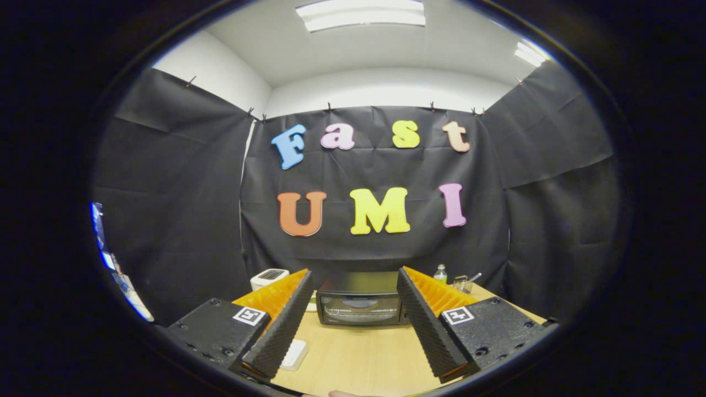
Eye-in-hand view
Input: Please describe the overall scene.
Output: A fisheye view shows two black and orange gripper jaws extending over a light wooden table, with a dark oven-like appliance between them. Behind the table, large multicolored letters are mounted on a dark fabric backdrop. White walls and bright ceiling lights are visible above.
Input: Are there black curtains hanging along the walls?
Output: Yes, black fabric hangs along the walls.
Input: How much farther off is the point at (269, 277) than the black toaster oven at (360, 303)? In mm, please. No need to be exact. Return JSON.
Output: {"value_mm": 179}
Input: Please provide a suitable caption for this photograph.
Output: A two-jawed gripper faces a table beneath colorful letters on a dark backdrop.
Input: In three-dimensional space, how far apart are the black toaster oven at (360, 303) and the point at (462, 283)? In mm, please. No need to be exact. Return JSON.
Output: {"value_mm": 490}
